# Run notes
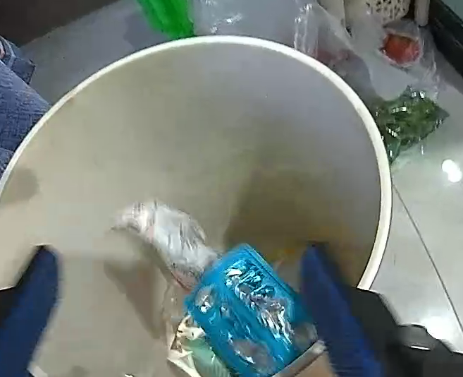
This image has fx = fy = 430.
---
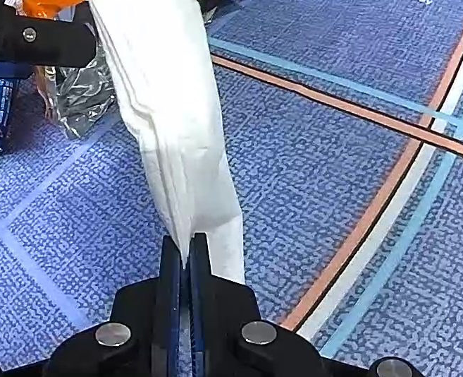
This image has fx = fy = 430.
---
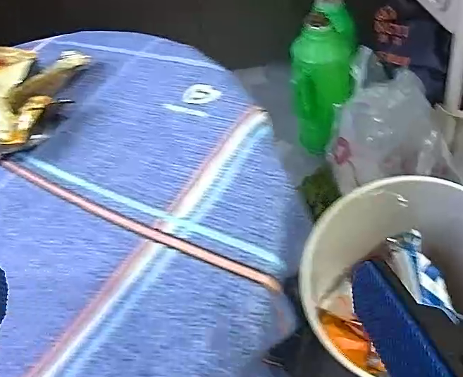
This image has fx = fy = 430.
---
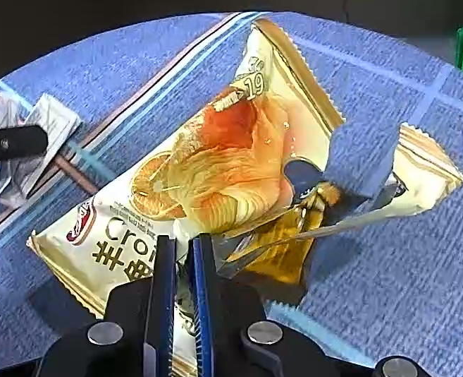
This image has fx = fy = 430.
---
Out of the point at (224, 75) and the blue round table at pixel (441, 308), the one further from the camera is the point at (224, 75).
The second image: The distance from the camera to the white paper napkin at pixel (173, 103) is 119 mm.
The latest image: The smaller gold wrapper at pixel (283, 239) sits 177 mm from the camera.
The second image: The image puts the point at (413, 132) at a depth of 194 mm.
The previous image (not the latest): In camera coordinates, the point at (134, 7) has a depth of 1112 mm.
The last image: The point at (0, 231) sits 249 mm from the camera.
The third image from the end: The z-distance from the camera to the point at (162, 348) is 80 mm.
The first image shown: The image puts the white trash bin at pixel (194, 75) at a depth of 256 mm.
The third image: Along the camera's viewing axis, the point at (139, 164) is 308 mm out.
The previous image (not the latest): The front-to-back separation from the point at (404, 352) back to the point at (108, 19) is 1046 mm.
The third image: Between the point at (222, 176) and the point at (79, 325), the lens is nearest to the point at (79, 325).
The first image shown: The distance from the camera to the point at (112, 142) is 274 mm.
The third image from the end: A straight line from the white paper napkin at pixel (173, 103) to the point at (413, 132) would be 128 mm long.
